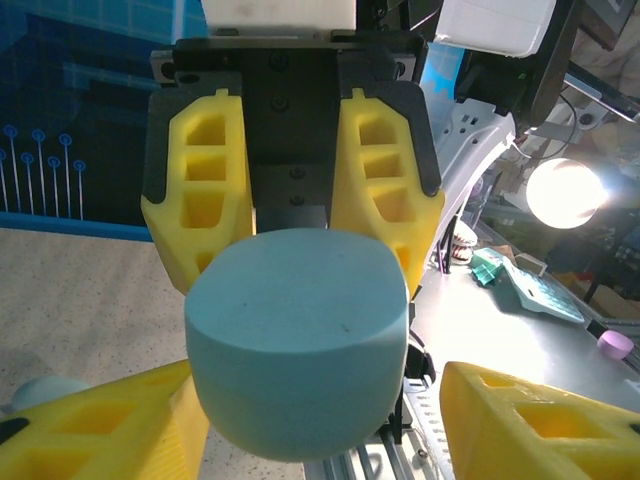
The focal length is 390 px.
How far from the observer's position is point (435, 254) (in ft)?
2.483

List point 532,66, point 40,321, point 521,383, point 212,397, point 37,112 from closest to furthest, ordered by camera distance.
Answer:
point 212,397 < point 521,383 < point 532,66 < point 40,321 < point 37,112

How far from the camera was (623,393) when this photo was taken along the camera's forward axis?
549 millimetres

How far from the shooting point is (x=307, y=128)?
14.4 cm

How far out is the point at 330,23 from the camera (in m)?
0.138

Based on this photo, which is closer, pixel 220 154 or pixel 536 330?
pixel 220 154

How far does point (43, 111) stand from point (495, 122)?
62.3cm

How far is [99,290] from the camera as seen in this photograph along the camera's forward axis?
0.500 meters

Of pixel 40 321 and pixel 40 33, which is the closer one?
pixel 40 321

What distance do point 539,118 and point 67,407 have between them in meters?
0.458

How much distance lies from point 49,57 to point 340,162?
626 mm

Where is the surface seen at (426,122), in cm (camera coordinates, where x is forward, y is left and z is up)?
(11.4, -3.1, 3.4)

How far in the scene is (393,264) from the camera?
77 mm

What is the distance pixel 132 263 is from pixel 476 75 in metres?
0.512

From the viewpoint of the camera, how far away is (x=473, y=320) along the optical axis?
2.079 feet

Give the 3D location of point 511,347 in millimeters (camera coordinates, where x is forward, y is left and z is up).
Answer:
(589, -292, -165)

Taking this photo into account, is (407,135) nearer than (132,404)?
No

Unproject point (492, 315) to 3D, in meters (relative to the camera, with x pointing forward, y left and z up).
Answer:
(0.660, -0.294, -0.130)

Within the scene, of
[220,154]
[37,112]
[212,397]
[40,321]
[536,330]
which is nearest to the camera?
[212,397]

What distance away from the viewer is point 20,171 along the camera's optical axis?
0.609m

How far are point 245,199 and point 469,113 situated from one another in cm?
36.3

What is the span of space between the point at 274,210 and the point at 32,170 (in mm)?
626

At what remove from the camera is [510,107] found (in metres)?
0.380
